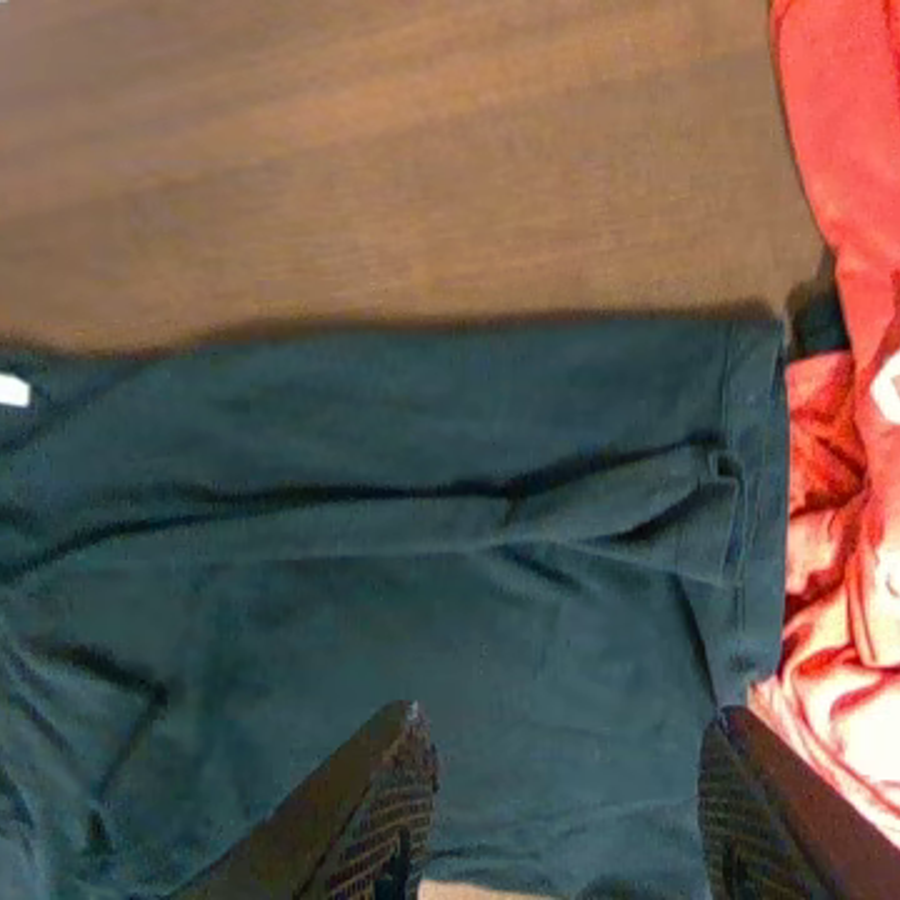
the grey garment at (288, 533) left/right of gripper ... left
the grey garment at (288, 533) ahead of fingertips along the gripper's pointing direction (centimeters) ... 33.0
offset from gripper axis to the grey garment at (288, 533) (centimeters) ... left by 16.0 / down by 16.7
